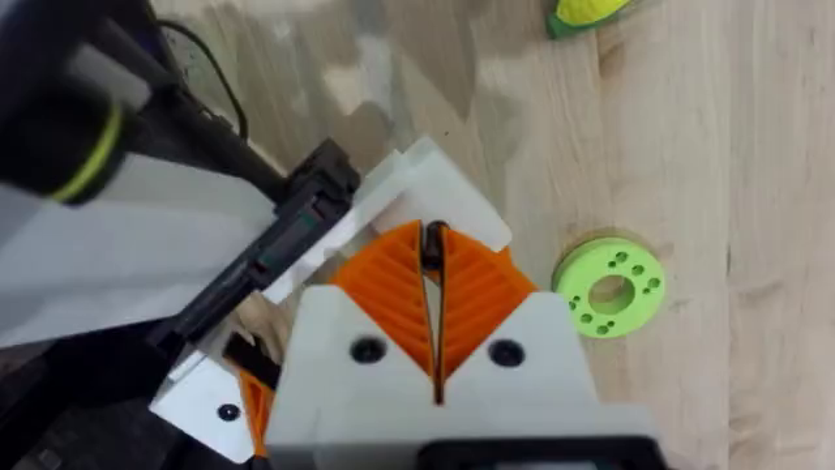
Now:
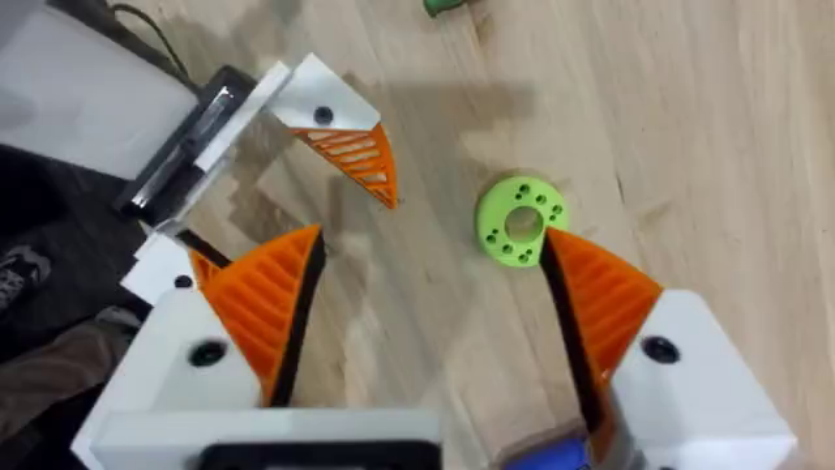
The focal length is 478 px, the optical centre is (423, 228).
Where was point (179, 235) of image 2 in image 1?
[226, 352]
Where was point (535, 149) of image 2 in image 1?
[640, 208]
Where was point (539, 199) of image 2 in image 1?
[635, 269]
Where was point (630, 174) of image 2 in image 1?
[744, 247]
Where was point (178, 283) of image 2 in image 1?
[222, 416]
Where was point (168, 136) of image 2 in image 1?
[232, 260]
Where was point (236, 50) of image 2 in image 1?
[296, 53]
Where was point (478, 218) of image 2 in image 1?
[558, 281]
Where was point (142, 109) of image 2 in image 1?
[200, 249]
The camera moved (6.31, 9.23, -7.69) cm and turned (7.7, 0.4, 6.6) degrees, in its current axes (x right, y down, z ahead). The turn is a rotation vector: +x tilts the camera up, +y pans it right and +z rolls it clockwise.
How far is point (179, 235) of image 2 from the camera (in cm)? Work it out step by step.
Match in image 1: (226, 352)
Lens distortion: small
Without the rotation = (226, 352) rotated by (-7.7, -0.4, -6.6) degrees = (232, 448)
Parallax in y = 448 − 235 = 213 px
Pixels from centre = 448 − 228 = 220 px
Depth = (focal length × move down − pixels from centre × move ahead) ÷ parallax = (478 × 9.23 − 220 × (-7.69)) ÷ 213 = (4411.94 − (-1691.8)) ÷ 213 = 6103.74 ÷ 213 = 28.7 cm
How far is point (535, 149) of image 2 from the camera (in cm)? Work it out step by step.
Match in image 1: (640, 208)
Lens distortion: small
Without the rotation = (640, 208) rotated by (-7.7, -0.4, -6.6) degrees = (636, 248)
Parallax in x = 636 − 535 = 101 px
Pixels from centre = 636 − 423 = 213 px
Depth = (focal length × move right − pixels from centre × move ahead) ÷ parallax = (478 × 6.31 − 213 × (-7.69)) ÷ 101 = (3016.18 − (-1637.97)) ÷ 101 = 4654.15 ÷ 101 = 46.1 cm
